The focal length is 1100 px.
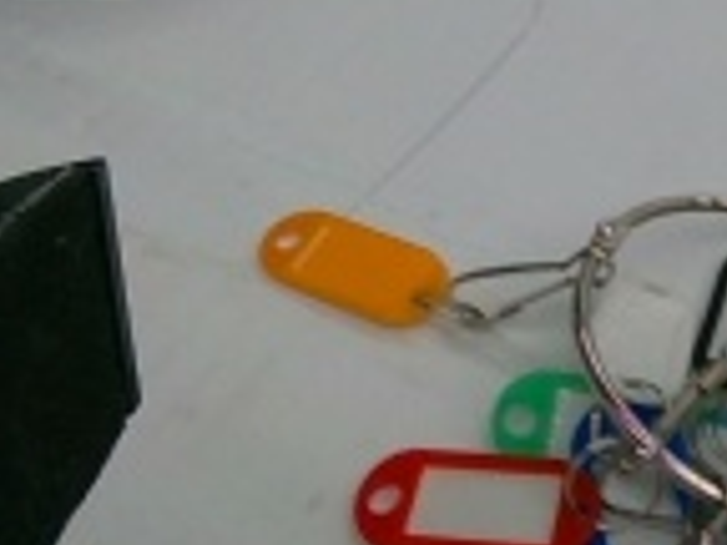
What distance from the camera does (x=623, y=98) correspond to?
29.1 centimetres

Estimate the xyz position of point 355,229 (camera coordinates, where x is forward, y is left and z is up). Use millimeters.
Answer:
(264, 1, 10)

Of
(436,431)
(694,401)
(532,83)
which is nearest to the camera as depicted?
(694,401)

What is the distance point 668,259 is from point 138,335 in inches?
4.77

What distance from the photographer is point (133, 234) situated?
0.906ft

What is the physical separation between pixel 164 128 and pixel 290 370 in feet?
0.292

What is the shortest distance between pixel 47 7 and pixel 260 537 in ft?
0.632

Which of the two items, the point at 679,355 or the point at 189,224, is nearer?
the point at 679,355

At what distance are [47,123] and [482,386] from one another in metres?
0.144

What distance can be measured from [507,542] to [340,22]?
0.175 meters

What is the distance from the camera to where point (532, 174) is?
0.906 feet

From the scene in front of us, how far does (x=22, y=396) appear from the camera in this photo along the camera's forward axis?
0.081 meters

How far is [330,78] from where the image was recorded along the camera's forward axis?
30.7 cm

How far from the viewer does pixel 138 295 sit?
26.3cm

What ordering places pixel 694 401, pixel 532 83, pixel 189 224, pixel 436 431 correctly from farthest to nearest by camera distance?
pixel 532 83 → pixel 189 224 → pixel 436 431 → pixel 694 401

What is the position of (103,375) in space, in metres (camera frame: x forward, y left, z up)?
(0.093, 0.020, -0.008)

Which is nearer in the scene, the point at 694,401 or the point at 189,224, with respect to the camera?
the point at 694,401

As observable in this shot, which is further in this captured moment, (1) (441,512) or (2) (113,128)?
(2) (113,128)

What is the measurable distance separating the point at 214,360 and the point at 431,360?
0.047 metres

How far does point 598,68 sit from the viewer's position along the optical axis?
0.300 metres

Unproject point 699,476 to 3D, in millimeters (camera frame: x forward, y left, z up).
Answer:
(192, -59, -36)

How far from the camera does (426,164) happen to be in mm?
282

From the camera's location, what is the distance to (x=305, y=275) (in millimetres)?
258
